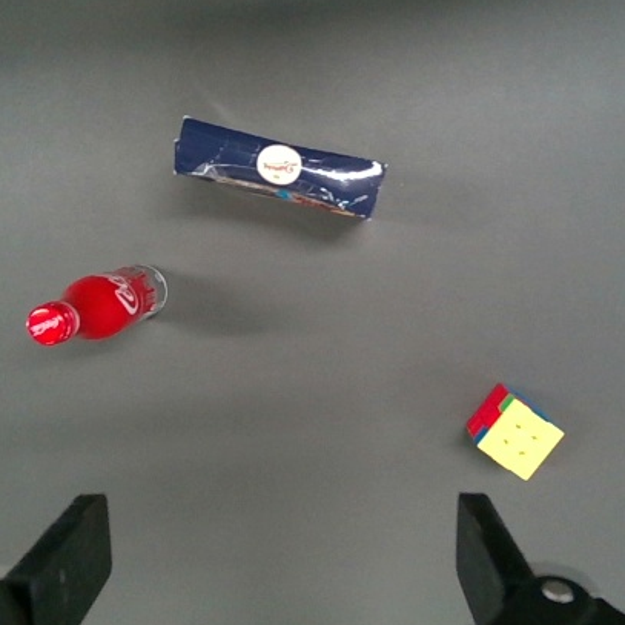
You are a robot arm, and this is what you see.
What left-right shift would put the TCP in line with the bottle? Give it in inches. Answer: Laterally, the bottle lies away from the gripper tips by 6.1 inches to the left.
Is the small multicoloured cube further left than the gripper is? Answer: no
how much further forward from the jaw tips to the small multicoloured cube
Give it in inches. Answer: Only counting the approach direction, the small multicoloured cube is forward of the fingertip plane by 14.2 inches.
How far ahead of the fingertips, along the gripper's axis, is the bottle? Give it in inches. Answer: In the pointing direction, the distance still to close between the jaws and the bottle is 11.6 inches.
